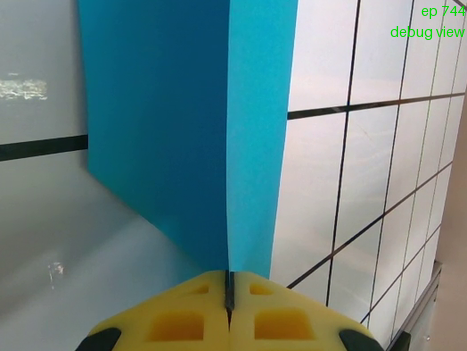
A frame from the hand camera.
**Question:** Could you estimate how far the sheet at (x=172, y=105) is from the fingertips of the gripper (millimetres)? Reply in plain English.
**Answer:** 50 millimetres, roughly.

